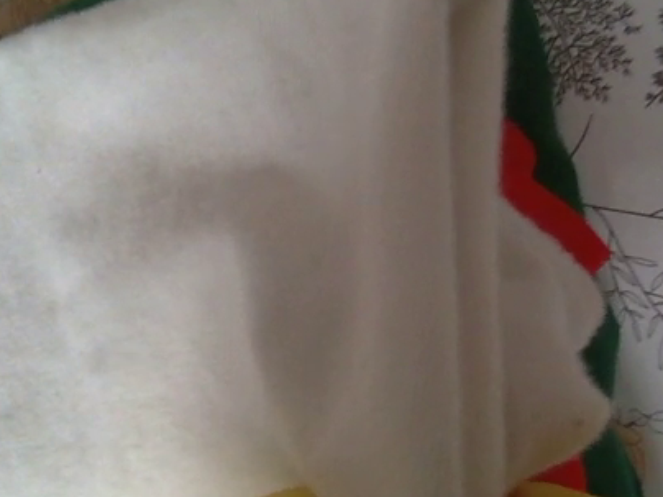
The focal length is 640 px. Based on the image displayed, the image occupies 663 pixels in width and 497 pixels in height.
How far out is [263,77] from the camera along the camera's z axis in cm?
11.4

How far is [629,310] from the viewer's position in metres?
0.154

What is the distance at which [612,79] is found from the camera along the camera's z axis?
151 millimetres

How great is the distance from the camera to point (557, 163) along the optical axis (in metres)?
0.155

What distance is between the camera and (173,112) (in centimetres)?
11.9

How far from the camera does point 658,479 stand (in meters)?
0.154

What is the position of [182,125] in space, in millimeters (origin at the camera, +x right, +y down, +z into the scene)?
(-26, -22, 119)

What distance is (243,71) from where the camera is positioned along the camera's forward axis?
0.380 ft

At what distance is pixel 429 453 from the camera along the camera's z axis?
3.08 inches

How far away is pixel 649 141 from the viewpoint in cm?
14.9

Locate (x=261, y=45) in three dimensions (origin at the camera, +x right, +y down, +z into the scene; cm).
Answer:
(-1.2, -3.5, 11.5)

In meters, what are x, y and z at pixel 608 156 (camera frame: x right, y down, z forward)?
(0.069, -0.023, 0.153)
